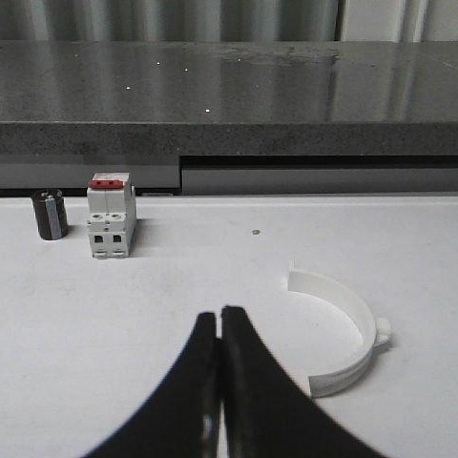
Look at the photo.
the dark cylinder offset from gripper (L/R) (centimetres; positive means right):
-17.4
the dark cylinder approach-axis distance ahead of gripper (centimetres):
35.2
